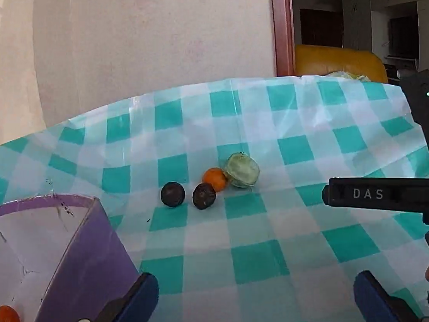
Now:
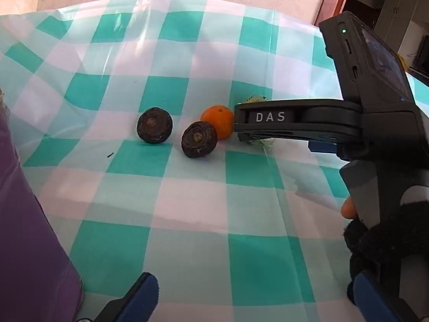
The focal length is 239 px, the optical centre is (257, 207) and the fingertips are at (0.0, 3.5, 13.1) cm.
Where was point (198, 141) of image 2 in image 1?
[203, 197]
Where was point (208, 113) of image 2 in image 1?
[206, 176]
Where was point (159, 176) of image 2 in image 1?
[184, 225]
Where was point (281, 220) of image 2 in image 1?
[266, 231]
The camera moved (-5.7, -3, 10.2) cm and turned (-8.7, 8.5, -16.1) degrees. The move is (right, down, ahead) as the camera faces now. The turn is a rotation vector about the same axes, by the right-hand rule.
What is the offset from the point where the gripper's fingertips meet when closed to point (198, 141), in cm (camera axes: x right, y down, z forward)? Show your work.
Match in image 1: (203, 197)
Lens distortion: too large to triangulate
Depth ≈ 22.1 cm
Right of the camera ≈ -5.8 cm
Down from the camera ≈ -6.5 cm
Offset = (right, down, depth) - fingertips = (-5.8, -6.5, 22.1) - (0.0, 3.5, 13.1) = (-5.8, -10.0, 9.0) cm
Would closing now pinch that exact spot? no
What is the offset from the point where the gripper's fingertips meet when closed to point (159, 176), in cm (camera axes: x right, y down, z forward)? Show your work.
Match in image 1: (184, 225)
Lens distortion: too large to triangulate
Depth ≈ 19.9 cm
Right of the camera ≈ -8.7 cm
Down from the camera ≈ -2.8 cm
Offset = (right, down, depth) - fingertips = (-8.7, -2.8, 19.9) - (0.0, 3.5, 13.1) = (-8.7, -6.3, 6.8) cm
Would closing now pinch that exact spot? no
